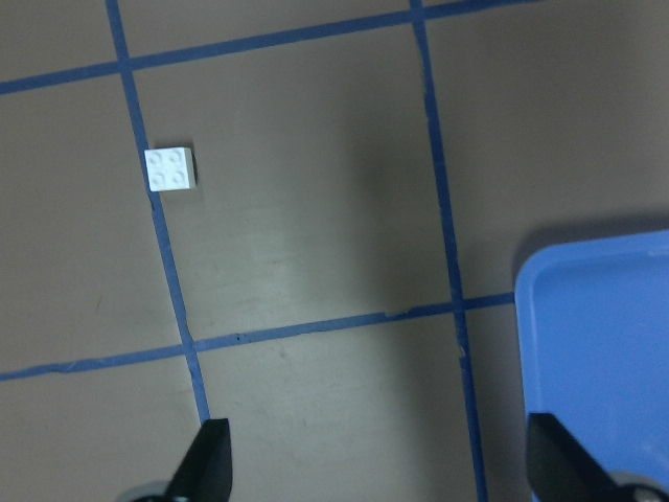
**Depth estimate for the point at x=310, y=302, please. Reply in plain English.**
The estimated depth of the point at x=310, y=302 from the camera is 432 mm.

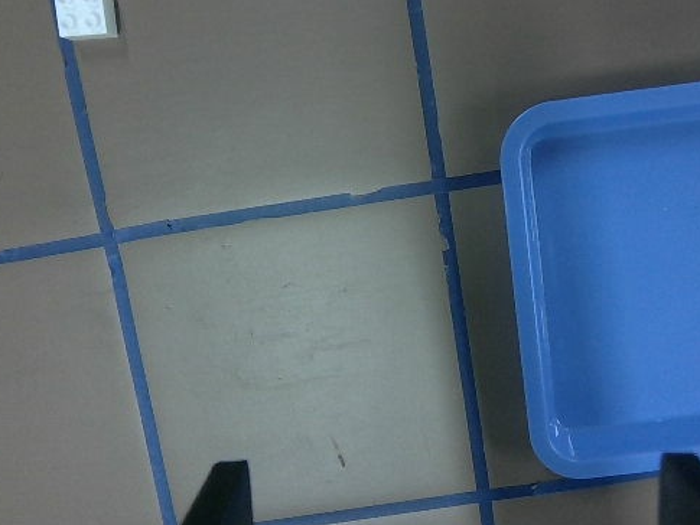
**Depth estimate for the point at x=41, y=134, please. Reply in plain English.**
The estimated depth of the point at x=41, y=134 from the camera is 490 mm.

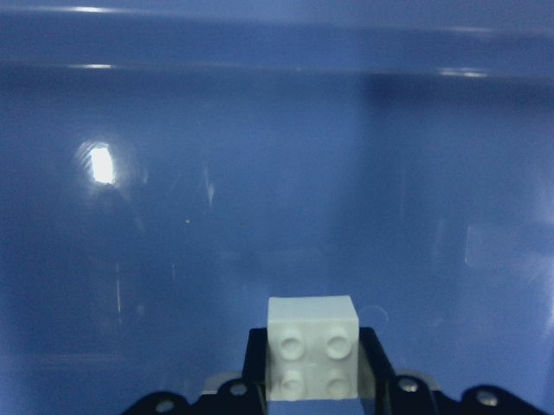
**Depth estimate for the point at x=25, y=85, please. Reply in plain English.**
The estimated depth of the point at x=25, y=85 from the camera is 148 mm.

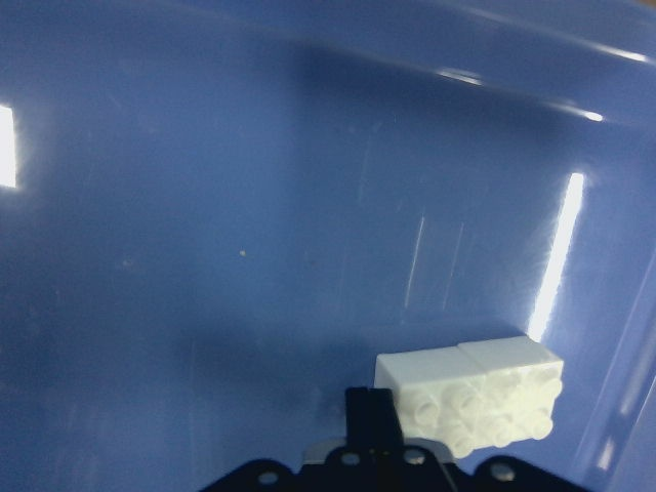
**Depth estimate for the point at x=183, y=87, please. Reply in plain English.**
The estimated depth of the point at x=183, y=87 from the camera is 124 mm.

